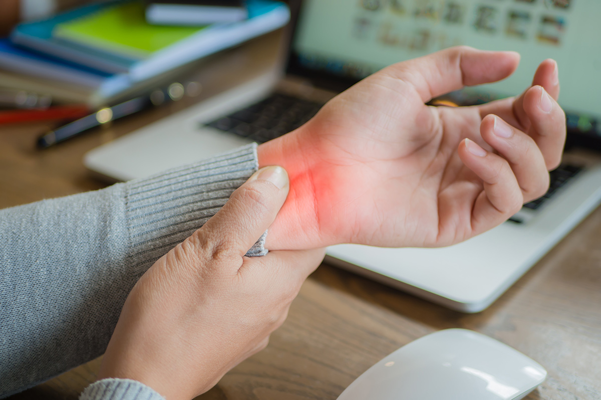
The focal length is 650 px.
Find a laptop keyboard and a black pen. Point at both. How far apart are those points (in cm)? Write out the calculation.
Laptop keyboard: pixel (300, 111), depth: about 47.1 cm
Black pen: pixel (110, 114), depth: about 48.9 cm
Difference in the image plane: about 14.3 cm
Depth difference = 48.9 - 47.1 = 1.8 cm
Distance = sqrt(difference in the image plane^2 + depth difference^2) = sqrt(14.3^2 + 1.8^2) = 14.4 cm
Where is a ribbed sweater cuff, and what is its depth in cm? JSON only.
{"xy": [184, 202], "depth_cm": 30.4}
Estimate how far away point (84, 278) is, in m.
0.28
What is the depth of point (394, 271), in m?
0.32
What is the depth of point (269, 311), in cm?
27.4
